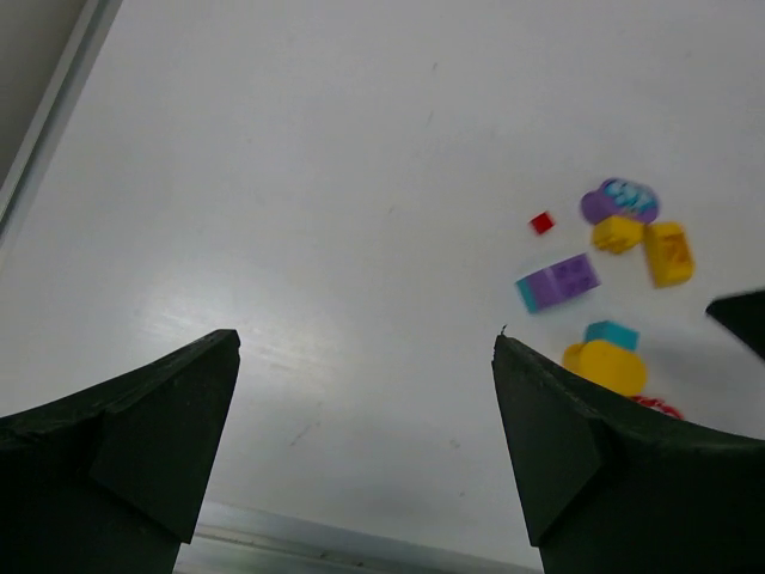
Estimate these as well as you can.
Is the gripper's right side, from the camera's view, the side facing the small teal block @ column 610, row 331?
Yes
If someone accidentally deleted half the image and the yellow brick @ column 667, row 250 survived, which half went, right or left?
Left
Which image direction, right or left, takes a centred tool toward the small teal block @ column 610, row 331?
Right
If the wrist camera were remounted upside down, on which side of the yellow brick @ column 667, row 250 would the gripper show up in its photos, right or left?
Right
